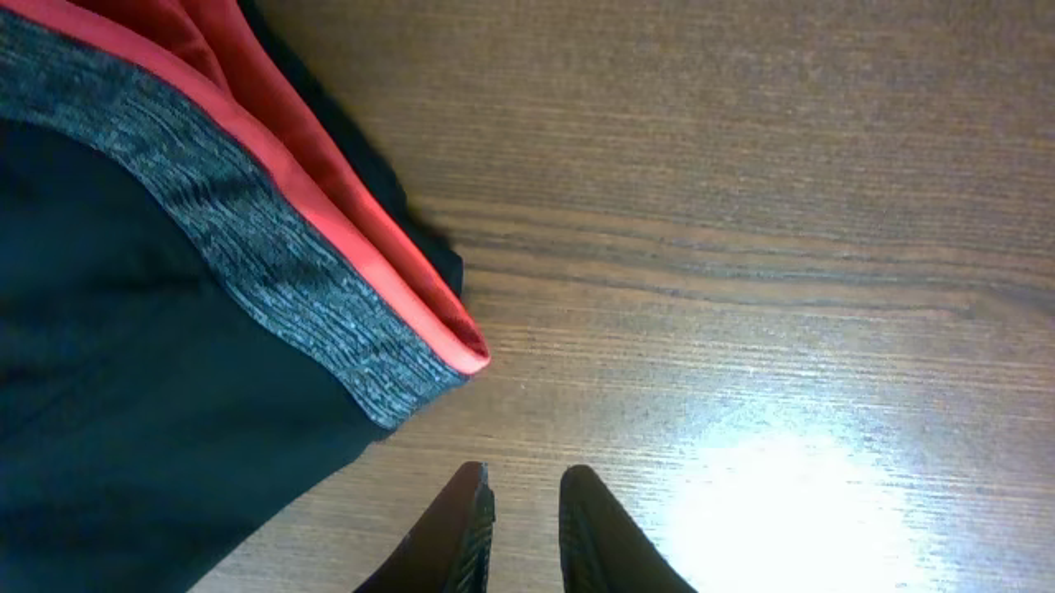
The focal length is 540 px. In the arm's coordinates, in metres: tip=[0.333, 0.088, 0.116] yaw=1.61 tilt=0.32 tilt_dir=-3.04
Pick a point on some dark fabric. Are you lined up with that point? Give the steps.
Dark fabric: at (371, 167)
Going straight down, the gripper lands at: (530, 345)
Gap right in the image ≈ -0.063 m
Gap up in the image ≈ 0.072 m
Image right, in the arm's axes = (cos(yaw), sin(yaw)) = (cos(1.61), sin(1.61)) = (-0.039, 0.999)
Image up, in the arm's axes = (-sin(yaw), cos(yaw)) = (-0.999, -0.039)
Move = gap right × image right + gap up × image up = -0.063 × (-0.039, 0.999) + 0.072 × (-0.999, -0.039) = (-0.069, -0.066) m
Goal = tip + move = (0.333, 0.088) + (-0.069, -0.066) = (0.264, 0.022) m
Distance to move = √((-0.069)² + (-0.066)²) = 0.095 m
Lined up (within 0.02 m)? 0.095 ≥ 0.02, so no
